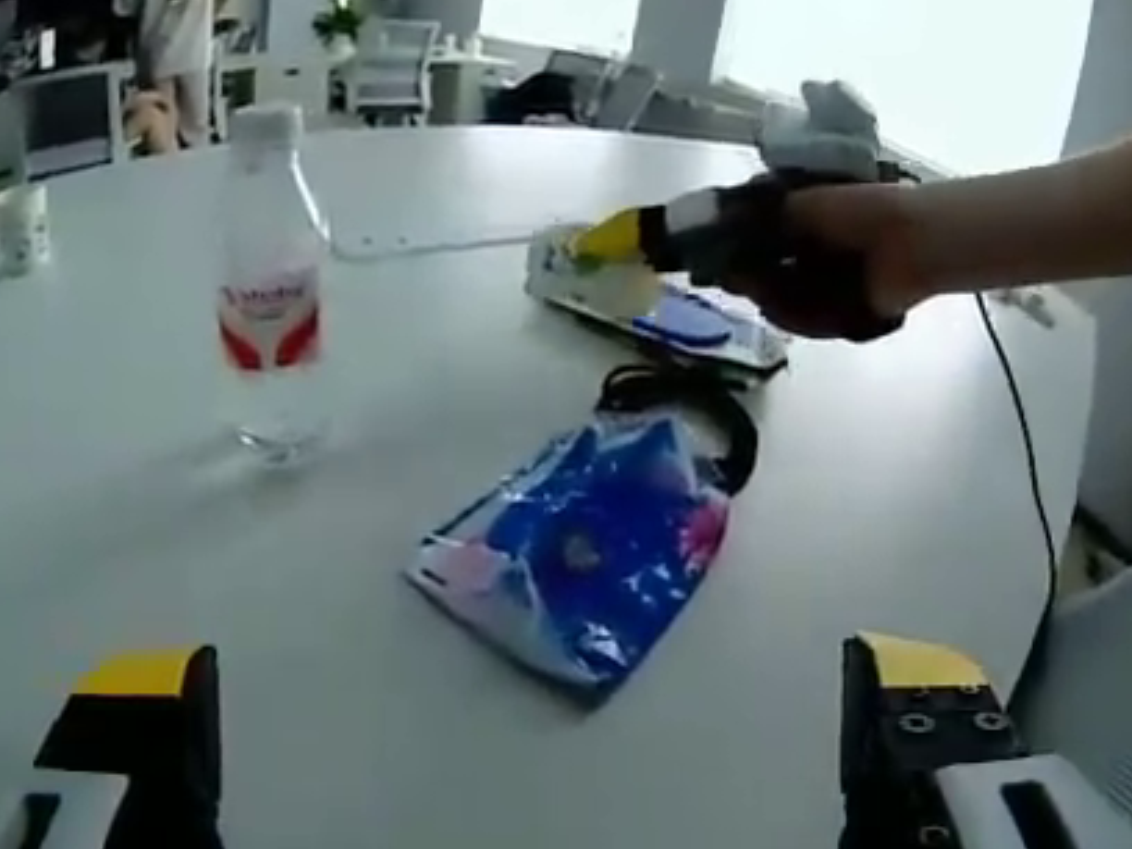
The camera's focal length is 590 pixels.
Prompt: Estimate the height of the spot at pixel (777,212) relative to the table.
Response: 14.6 cm

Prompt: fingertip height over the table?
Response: 9.9 cm

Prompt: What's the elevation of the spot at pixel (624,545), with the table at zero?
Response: 2.0 cm

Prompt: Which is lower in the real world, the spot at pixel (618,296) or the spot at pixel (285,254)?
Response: the spot at pixel (618,296)

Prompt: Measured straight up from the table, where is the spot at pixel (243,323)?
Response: 8.7 cm

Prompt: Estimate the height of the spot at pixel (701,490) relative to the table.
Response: 2.2 cm

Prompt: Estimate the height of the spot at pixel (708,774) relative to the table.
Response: 0.0 cm

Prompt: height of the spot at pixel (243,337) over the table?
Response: 8.0 cm

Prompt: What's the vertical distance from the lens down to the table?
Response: 21.2 cm

